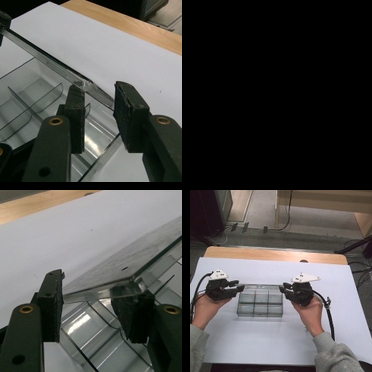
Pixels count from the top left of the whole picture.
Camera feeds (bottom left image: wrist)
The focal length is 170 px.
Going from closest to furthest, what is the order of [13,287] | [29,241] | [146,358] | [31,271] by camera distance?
[146,358]
[13,287]
[31,271]
[29,241]

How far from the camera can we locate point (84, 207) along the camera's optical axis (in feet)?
1.21

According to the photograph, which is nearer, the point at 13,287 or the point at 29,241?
the point at 13,287

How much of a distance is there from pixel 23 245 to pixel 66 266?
0.09m

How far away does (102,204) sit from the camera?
0.39 m

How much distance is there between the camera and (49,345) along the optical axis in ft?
0.59

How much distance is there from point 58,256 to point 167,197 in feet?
1.18

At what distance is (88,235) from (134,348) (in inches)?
8.16

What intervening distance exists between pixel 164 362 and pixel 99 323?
140 mm

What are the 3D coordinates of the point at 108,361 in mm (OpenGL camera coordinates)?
(19, -88, -182)

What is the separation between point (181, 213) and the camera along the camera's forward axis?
1.362ft

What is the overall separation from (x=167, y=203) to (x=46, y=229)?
32.2cm

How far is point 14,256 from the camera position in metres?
0.25

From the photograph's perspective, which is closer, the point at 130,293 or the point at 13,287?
the point at 130,293

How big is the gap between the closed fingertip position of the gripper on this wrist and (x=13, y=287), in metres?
0.15

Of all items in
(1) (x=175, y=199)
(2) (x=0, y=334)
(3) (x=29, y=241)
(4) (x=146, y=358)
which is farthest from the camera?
(1) (x=175, y=199)

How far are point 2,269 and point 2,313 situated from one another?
7.2 cm

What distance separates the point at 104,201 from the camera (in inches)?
15.58

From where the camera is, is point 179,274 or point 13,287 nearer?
point 13,287

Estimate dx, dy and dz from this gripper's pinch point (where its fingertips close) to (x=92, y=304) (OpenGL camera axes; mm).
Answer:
(5, -29, -109)

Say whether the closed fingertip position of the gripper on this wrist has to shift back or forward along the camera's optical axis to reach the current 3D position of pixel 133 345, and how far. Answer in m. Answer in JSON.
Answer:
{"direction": "forward", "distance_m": 0.087}

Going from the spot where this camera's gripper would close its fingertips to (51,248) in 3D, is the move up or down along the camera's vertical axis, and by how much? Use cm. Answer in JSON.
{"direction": "up", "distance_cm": 5.8}

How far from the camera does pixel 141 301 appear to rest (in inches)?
3.04

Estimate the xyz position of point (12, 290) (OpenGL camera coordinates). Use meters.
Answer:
(-0.107, -0.013, -0.213)

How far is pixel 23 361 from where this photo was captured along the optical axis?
0.05 metres

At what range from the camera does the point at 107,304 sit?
22.6 centimetres

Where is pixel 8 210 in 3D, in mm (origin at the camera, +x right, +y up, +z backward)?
(-182, 156, -344)
